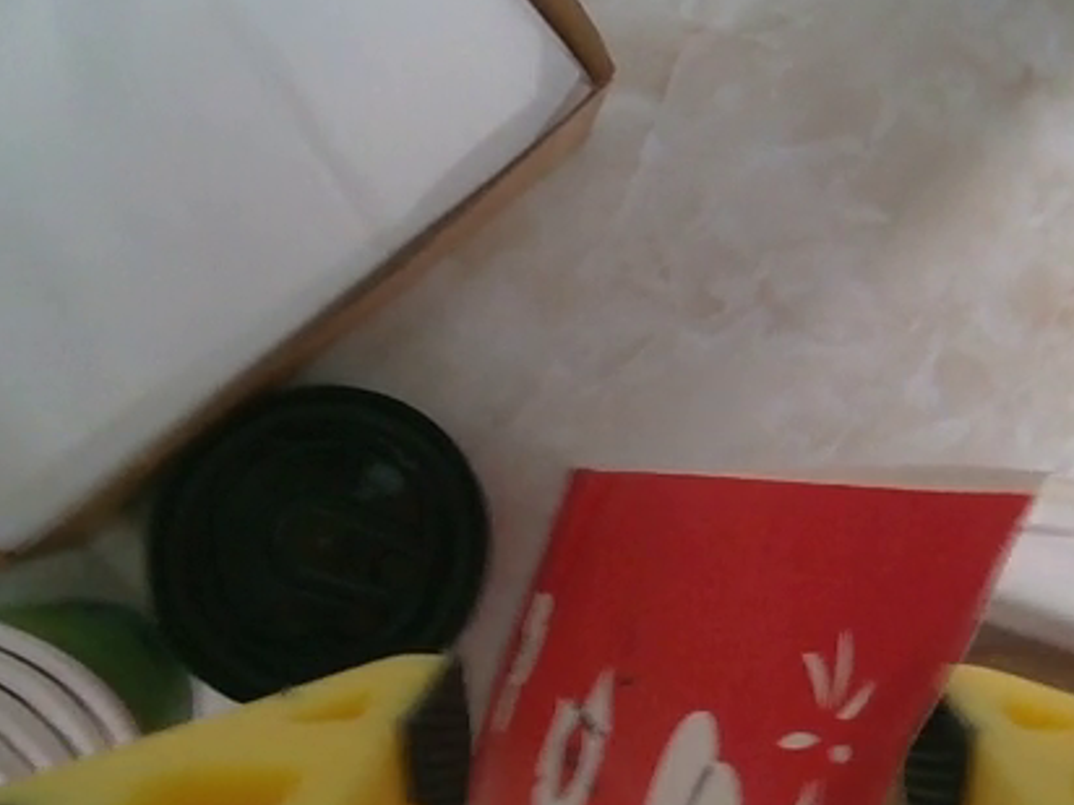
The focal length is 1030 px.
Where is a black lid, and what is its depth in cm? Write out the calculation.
Location: (314, 537)
Edges: (146, 576), (482, 489)
Apparent size = sqrt((482 - 146)^2 + (576 - 489)^2) = 347 px
True size ≈ 9.0 cm
Depth = focal length * true size / apparent size = 1030 * 9.0 / 347 = 26.7 cm
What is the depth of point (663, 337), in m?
0.347
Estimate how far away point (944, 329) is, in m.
0.370
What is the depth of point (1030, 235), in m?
0.382
